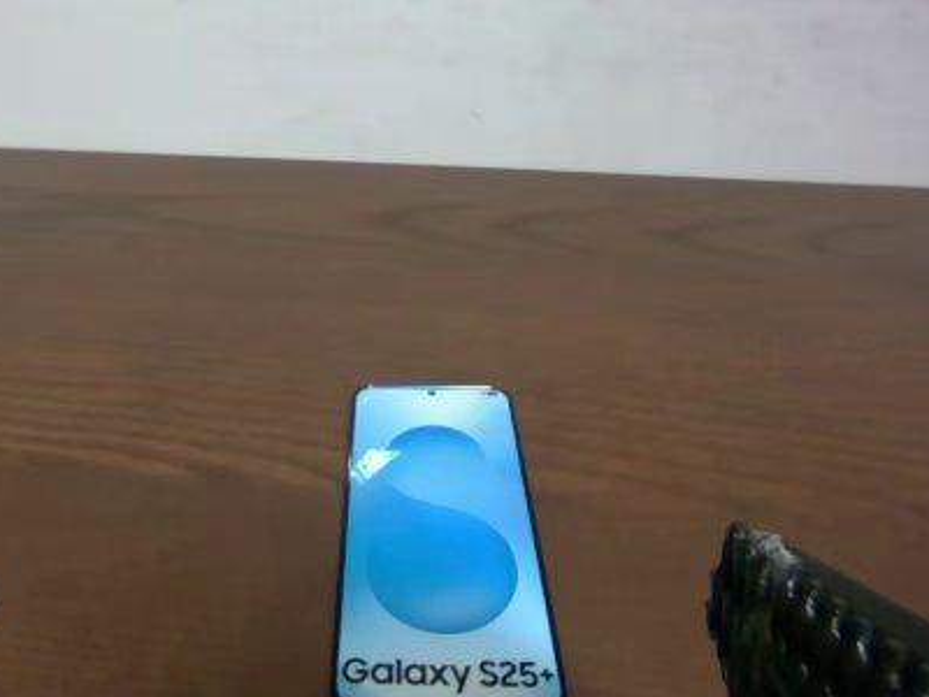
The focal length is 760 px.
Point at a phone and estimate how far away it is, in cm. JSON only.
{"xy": [444, 630], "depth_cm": 25.4}
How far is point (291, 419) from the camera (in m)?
0.354
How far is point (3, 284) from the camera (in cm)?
45.2
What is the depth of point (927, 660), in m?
0.065
